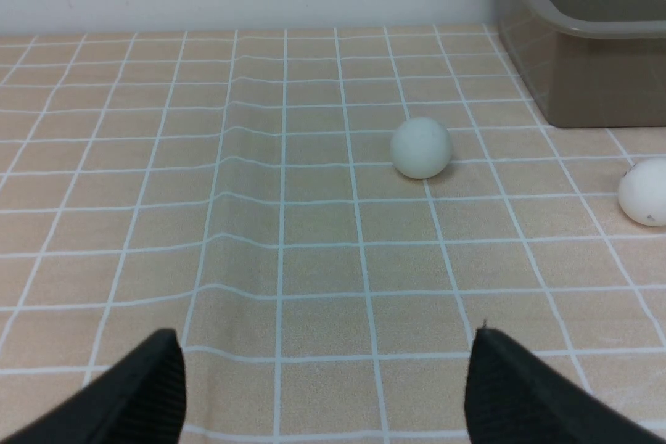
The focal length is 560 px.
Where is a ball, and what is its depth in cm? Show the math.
Position in the image: (420, 143)
Edge pixels: (398, 170), (442, 127)
Apparent size = √((442 − 398)² + (170 − 127)²) = 62 px
True size ≈ 3.9 cm
Distance from the camera = focal length × true size ÷ apparent size = 560 × 3.9 ÷ 62 = 35.2 cm
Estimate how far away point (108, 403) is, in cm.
8.3
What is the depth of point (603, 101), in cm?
39.2
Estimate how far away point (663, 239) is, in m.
0.331
